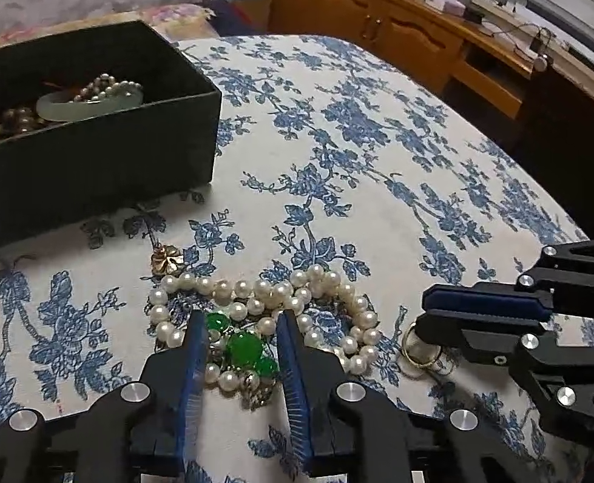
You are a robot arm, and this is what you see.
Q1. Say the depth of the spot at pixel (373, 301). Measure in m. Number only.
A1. 0.176

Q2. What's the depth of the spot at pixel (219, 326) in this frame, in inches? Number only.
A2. 5.4

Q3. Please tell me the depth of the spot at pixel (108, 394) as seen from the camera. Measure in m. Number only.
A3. 0.074

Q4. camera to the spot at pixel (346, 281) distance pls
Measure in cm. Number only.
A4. 16.5

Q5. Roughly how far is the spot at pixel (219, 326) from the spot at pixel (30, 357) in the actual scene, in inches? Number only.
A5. 3.1

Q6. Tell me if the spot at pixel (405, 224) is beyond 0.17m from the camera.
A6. Yes

